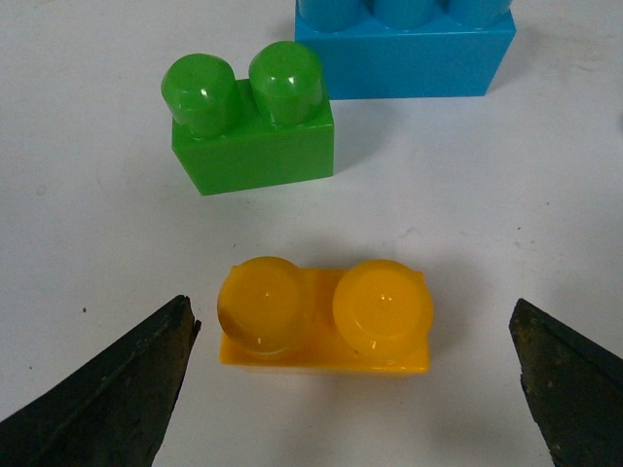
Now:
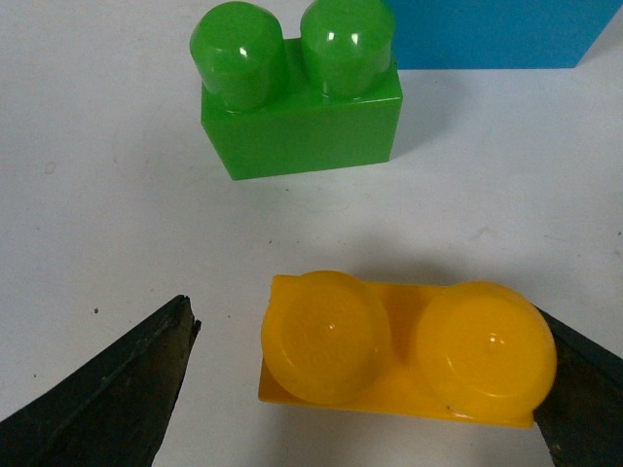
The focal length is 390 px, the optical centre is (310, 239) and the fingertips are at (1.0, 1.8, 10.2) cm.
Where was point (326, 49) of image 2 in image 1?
[270, 89]
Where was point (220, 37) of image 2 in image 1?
[185, 82]
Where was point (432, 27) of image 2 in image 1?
[364, 66]
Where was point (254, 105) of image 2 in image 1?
[215, 133]
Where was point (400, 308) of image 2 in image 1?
[327, 287]
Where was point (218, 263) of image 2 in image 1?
[190, 265]
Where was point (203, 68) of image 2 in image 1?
[173, 106]
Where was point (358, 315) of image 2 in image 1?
[287, 285]
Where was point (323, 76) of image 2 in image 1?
[270, 109]
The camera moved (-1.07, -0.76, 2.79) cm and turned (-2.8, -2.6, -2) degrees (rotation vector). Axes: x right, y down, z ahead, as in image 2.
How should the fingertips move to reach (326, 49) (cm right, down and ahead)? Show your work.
Match in image 1: (270, 89)
Lens distortion: small
With the camera's turn undone = (270, 89) rotated by (2.8, 2.6, 2) degrees = (293, 66)
Shift in x = 293 - 326 = -33 px
Pixels from centre = 293 - 310 = -17 px
Depth = (focal length * move right - pixels from centre * move ahead) / shift = (390 * (-1.07) - (-17) * 2.79) / (-33) = (-417.3 - (-47.43)) / (-33) = -369.87 / (-33) = 11.2 cm
Right of the camera = (x - centre x) * depth / focal length = (326 - 310) * 11.2 / 390 = 0.5 cm
Down from the camera = (y - centre y) * depth / focal length = (49 - 239) * 11.2 / 390 = -5.5 cm
From the fingertips = (right, down, depth) - fingertips = (0.5, -5.5, 11.2) - (1.0, 1.8, 10.2) = (-0.5, -7.3, 1.0) cm
Is that point where the fingertips would close? no
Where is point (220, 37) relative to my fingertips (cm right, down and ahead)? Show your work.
Match in image 1: (185, 82)
Lens distortion: small
With the camera's turn undone = (185, 82) rotated by (2.8, 2.6, 2) degrees = (208, 58)
Shift in y = 58 - 37 = 21 px
Pixels from centre = 58 - 239 = -181 px
Depth = (focal length * move down - pixels from centre * move ahead) / shift = (390 * (-0.76) - (-181) * 2.79) / 21 = (-296.4 - (-504.99)) / 21 = 208.59 / 21 = 9.9 cm
Right of the camera = (x - centre x) * depth / focal length = (220 - 310) * 9.9 / 390 = -2.3 cm
Down from the camera = (y - centre y) * depth / focal length = (37 - 239) * 9.9 / 390 = -5.1 cm
From the fingertips = (right, down, depth) - fingertips = (-2.3, -5.1, 9.9) - (1.0, 1.8, 10.2) = (-3.3, -6.9, -0.3) cm
Is that point where the fingertips would close? no
